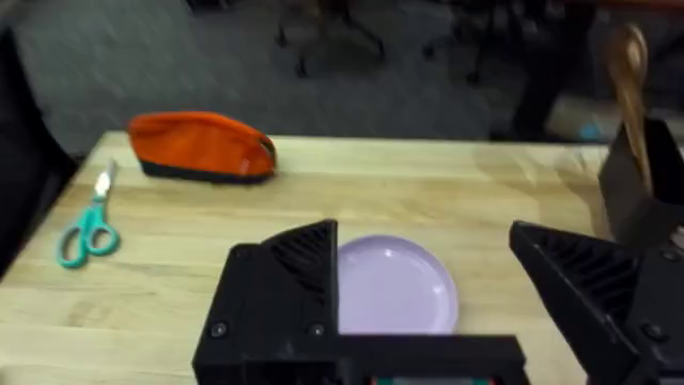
**Question:** i need the depth for the orange pouch at (204,148)
A: 0.602 m
B: 0.129 m
C: 0.360 m
D: 0.215 m
**Answer:** A

**Question:** Please tell me the depth of pixel (493,67) as seen from the camera.
A: 12.307 m
B: 2.451 m
C: 4.197 m
D: 7.187 m
**Answer:** B

**Question:** What's the camera's distance to pixel (22,264)?
A: 0.286 m
B: 0.545 m
**Answer:** B

**Question:** Taking depth into account, what's the distance between pixel (664,57) and the orange pouch at (204,148)?
A: 5.129 m
B: 1.554 m
C: 9.318 m
D: 2.823 m
**Answer:** D

